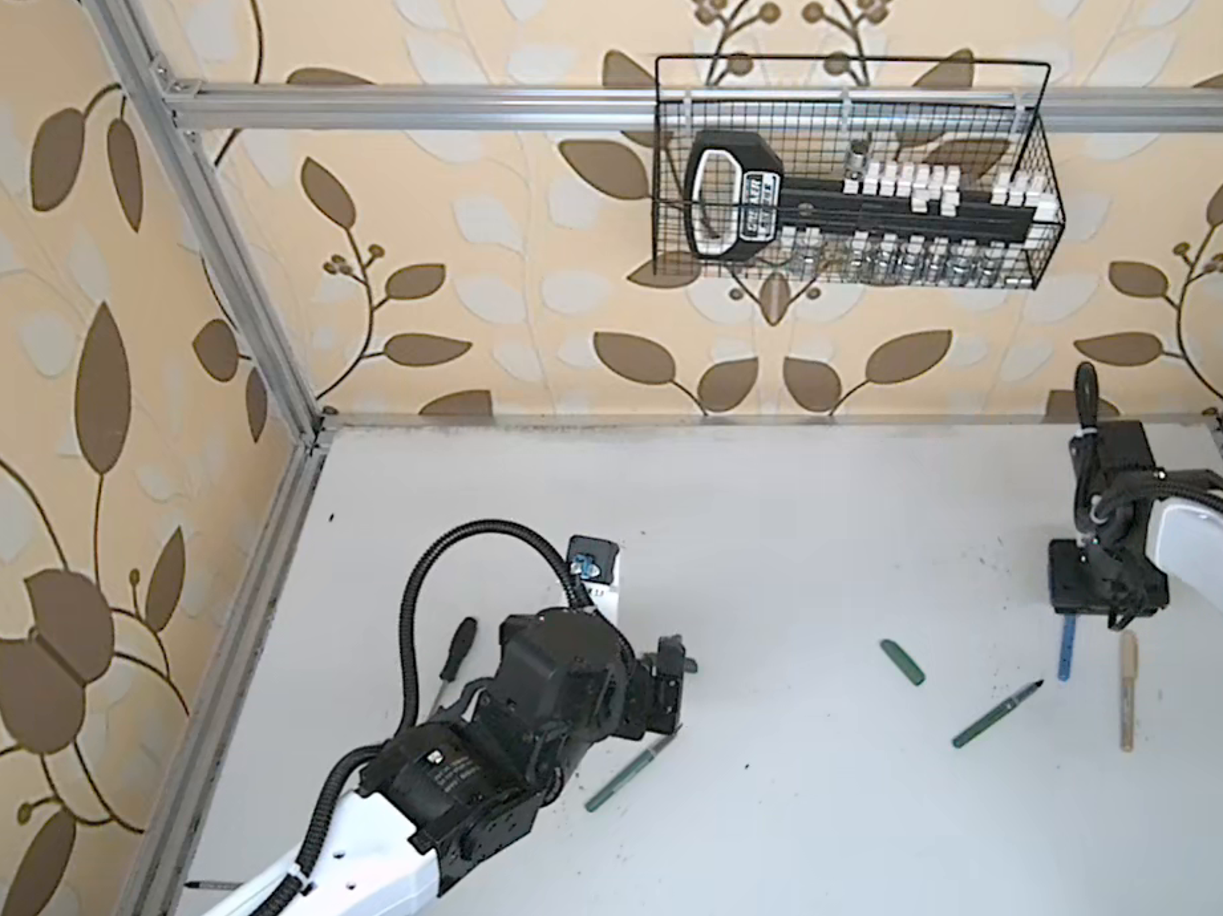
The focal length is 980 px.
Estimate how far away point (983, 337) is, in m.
1.163
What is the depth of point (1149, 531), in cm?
71.6
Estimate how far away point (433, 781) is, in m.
0.545
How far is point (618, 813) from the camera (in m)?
0.911
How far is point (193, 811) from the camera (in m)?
0.934
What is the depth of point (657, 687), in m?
0.709
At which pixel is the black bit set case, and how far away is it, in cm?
(874, 221), 84.6 cm
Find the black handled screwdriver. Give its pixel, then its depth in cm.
(450, 665), 99.8 cm
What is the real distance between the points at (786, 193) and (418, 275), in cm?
47.4
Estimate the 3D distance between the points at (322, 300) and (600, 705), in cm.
74.2
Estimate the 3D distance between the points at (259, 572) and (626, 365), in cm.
49.6
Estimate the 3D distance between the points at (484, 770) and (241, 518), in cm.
70.1
